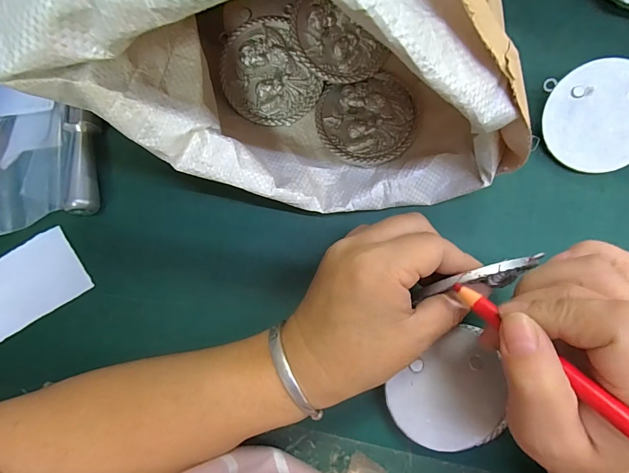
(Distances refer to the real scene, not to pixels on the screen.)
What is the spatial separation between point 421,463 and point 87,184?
0.960 ft

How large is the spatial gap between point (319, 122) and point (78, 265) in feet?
0.656

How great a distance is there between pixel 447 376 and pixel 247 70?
9.71 inches

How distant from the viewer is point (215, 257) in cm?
26.7

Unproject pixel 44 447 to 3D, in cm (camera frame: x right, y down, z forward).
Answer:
(-13.1, 10.2, 18.1)

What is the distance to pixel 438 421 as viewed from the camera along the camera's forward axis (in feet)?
0.752

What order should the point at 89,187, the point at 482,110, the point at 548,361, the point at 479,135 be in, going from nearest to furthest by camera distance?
the point at 548,361, the point at 482,110, the point at 479,135, the point at 89,187

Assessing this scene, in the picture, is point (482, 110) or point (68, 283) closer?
point (482, 110)

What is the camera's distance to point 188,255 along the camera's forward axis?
0.882 feet

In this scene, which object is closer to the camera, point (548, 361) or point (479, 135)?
point (548, 361)

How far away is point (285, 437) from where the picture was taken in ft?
0.811

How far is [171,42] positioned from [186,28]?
0.016 meters

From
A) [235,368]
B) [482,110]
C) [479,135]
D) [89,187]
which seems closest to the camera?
[482,110]

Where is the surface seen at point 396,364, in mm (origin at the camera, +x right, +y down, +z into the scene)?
(40, 62, 181)

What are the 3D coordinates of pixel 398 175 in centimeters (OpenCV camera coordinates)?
(5.7, -4.2, 25.3)

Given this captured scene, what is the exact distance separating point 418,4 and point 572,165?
195 mm

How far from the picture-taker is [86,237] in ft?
0.888

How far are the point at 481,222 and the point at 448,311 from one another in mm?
103

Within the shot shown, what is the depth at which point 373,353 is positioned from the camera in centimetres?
17.4

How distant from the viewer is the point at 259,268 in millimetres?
265

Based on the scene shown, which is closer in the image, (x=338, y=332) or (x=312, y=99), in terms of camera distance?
(x=338, y=332)

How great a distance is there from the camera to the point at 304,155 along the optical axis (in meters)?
0.269

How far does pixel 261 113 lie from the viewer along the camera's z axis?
0.271 m
